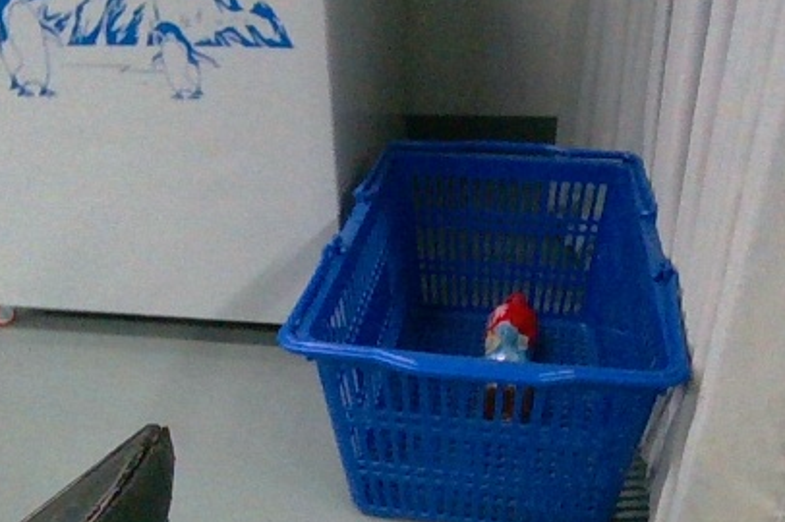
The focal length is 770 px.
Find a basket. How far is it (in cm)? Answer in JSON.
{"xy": [457, 430], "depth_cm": 66.0}
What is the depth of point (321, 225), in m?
0.816
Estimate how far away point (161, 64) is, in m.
0.737
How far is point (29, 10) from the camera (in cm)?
72.4
